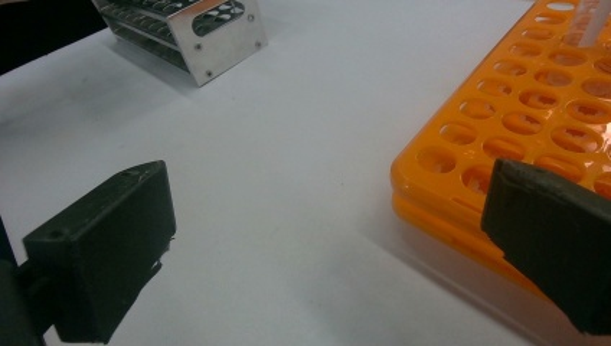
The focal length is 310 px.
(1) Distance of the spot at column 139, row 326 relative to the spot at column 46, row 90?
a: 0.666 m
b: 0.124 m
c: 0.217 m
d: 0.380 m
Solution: d
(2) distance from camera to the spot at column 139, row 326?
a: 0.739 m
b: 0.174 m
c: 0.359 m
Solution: b
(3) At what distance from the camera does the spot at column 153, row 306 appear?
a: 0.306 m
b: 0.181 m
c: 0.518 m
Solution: b
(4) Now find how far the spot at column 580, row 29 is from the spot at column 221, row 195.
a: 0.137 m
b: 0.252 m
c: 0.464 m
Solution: b
